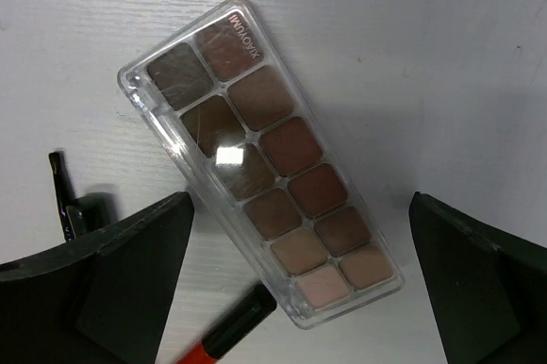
Tell me which way, left or right, the TCP should go for the black cap @ column 222, row 338.
Answer: The black cap @ column 222, row 338? left.
Relative to the gripper, is the long brown eyeshadow palette @ column 258, row 163 on the left?
Answer: Yes.
Along the gripper's pointing direction, how far is the fingertip plane from the long brown eyeshadow palette @ column 258, row 163?
Answer: 0.7 centimeters or so.
